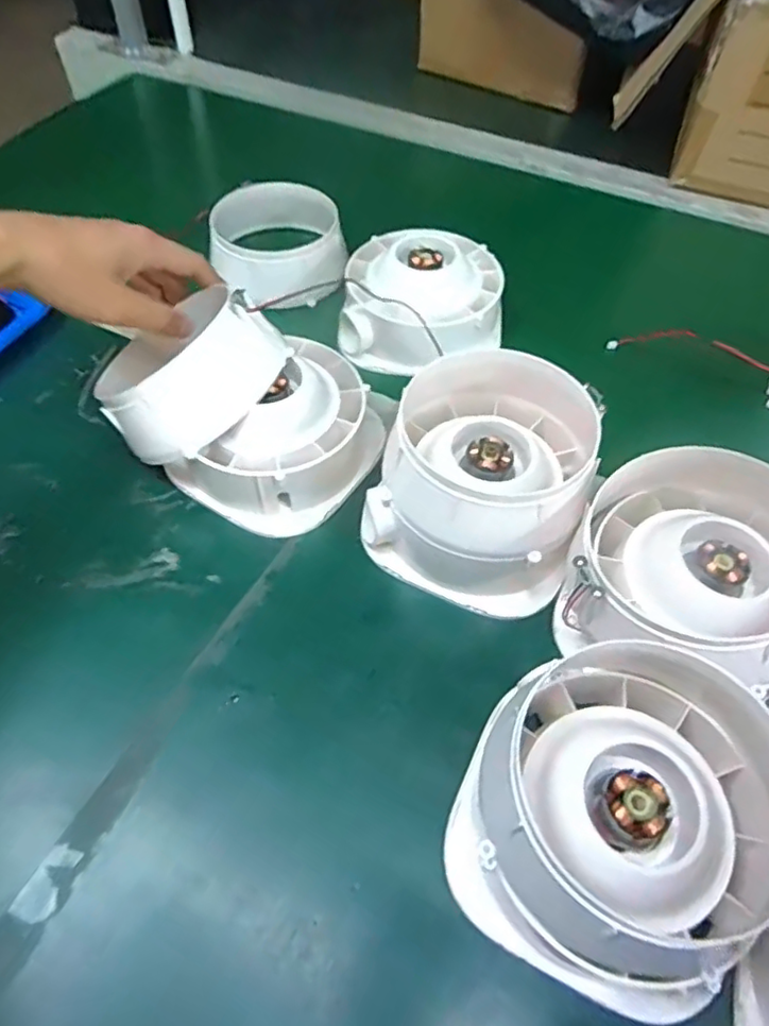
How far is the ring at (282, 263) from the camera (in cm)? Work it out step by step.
Endpoints: (209, 246), (347, 247)
Actual size ~ 12.4 cm
Size in pixels = sqrt((347 - 209)**2 + (247 - 246)**2) = 138 px
Focal length ~ 640 px
Depth = focal length * actual size / size in pixels = 640 * 12.4 / 138 = 57.5 cm
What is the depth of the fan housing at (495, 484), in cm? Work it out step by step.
Endpoints: (526, 353), (443, 600)
Actual size ~ 16.4 cm
Size in pixels = sqrt((526 - 443)**2 + (600 - 353)**2) = 261 px
Depth = focal length * actual size / size in pixels = 640 * 16.4 / 261 = 40.2 cm
